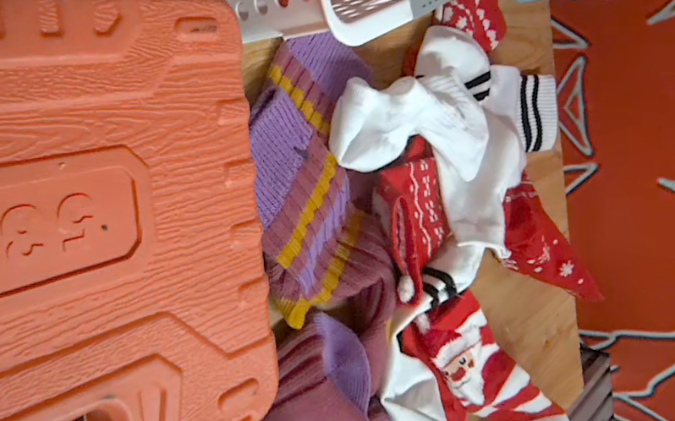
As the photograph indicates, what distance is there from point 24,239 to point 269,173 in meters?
0.152

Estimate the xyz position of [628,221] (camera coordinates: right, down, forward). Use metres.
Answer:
(0.324, 0.007, 0.738)

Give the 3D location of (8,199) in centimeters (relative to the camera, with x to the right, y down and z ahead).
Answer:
(-11.0, -0.3, 17.4)

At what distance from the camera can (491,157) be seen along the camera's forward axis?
43.5 cm

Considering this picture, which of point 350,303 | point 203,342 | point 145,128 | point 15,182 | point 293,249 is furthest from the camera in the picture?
point 350,303

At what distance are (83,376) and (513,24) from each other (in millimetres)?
502

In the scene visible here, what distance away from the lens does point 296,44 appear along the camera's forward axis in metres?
0.343

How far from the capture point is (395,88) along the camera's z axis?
0.364 meters

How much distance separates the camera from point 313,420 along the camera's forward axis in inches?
13.49

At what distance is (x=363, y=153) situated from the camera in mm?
360

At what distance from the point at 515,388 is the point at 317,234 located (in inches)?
8.70

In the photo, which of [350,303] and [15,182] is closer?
[15,182]

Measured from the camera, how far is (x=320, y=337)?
0.359m

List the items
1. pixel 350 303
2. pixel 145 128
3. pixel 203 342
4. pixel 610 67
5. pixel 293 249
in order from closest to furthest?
pixel 145 128
pixel 203 342
pixel 293 249
pixel 350 303
pixel 610 67

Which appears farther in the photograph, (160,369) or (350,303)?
(350,303)

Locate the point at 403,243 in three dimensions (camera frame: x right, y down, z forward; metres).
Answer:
(0.037, 0.018, 0.375)

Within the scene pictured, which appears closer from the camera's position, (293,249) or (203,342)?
(203,342)

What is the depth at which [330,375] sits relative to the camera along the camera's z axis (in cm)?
37.4

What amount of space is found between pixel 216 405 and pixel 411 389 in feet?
0.664

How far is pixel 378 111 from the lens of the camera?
0.363m

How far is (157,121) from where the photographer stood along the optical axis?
0.217 m

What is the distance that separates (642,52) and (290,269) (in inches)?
21.21

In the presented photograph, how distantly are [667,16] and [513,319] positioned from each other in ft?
1.133
